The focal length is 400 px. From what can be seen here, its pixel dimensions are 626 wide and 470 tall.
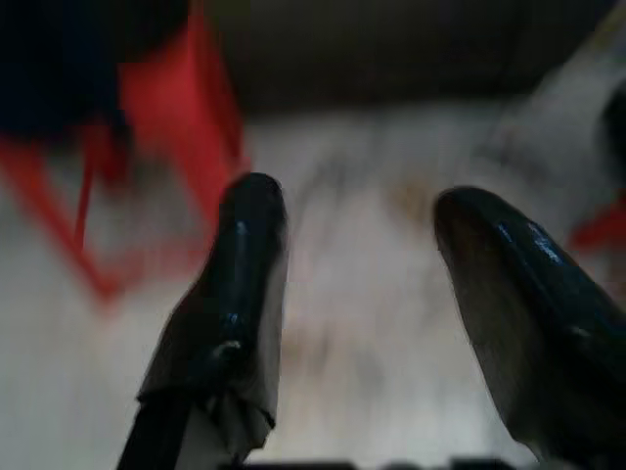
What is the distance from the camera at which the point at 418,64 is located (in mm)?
814

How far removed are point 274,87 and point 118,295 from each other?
1.661 ft

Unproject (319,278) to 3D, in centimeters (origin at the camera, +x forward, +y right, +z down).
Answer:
(81.5, 1.2, 9.4)

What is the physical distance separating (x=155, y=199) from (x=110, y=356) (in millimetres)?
336

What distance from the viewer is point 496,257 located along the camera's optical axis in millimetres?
71

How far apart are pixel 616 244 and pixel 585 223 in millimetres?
89

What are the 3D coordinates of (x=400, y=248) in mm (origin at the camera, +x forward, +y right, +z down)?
(852, 187, 33)

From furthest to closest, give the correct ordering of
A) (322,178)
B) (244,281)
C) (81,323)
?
(322,178) → (81,323) → (244,281)

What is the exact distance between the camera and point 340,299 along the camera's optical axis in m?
0.794

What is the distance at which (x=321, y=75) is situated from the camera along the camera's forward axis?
0.803 metres

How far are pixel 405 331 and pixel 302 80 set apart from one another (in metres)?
0.540

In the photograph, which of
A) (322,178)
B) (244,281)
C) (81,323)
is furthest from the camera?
(322,178)

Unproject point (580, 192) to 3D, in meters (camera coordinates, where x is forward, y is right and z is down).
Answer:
(0.928, 0.630, -0.096)

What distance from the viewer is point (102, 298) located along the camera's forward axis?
2.388ft

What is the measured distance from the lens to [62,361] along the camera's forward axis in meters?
0.744

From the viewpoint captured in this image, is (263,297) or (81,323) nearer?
(263,297)

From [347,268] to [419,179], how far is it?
0.968 ft

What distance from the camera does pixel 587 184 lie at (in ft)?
3.084

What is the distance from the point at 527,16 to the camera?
773 mm

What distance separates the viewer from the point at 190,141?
0.453 meters

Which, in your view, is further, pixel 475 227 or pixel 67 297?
pixel 67 297

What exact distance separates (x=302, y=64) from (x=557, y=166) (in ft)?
2.214

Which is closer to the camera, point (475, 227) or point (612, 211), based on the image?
point (475, 227)
